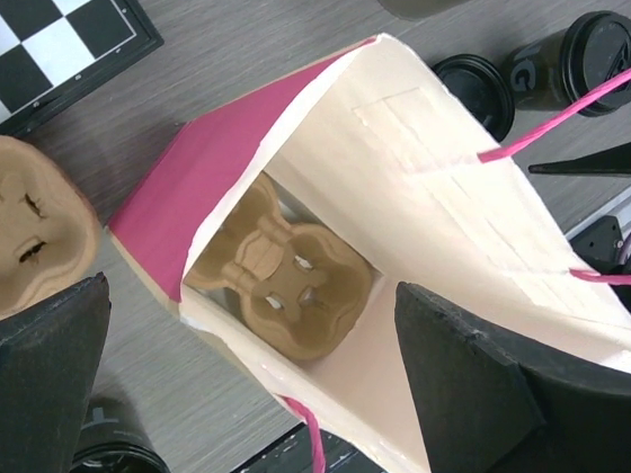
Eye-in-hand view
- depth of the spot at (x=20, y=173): 29.8 cm
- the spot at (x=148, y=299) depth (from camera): 39.7 cm
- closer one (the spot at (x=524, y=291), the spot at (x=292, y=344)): The spot at (x=524, y=291)
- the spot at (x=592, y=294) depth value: 24.2 cm
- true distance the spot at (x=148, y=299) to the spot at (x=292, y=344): 12.8 cm
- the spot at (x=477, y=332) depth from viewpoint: 10.3 cm
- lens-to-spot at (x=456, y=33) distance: 49.7 cm
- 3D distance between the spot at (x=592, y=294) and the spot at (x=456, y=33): 34.3 cm
